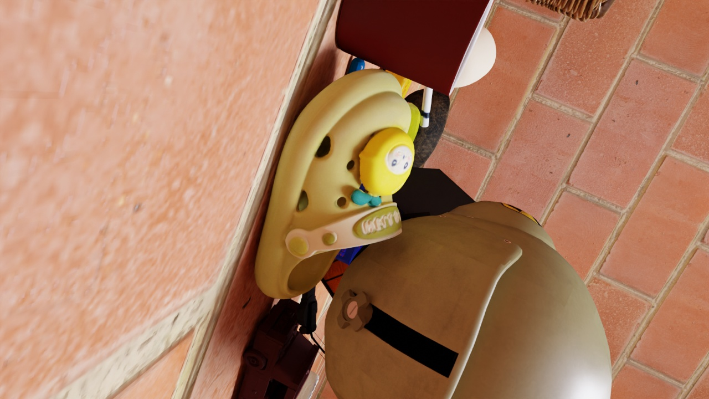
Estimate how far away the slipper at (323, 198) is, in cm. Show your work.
Edges: (364, 69), (310, 289)
True size across the line of sight ≈ 15.9 cm
Size in pixels = sqrt((364 - 310)^2 + (289 - 69)^2) = 227 px
Focal length ≈ 510 px
Depth = focal length * true size / size in pixels = 510 * 15.9 / 227 = 35.7 cm
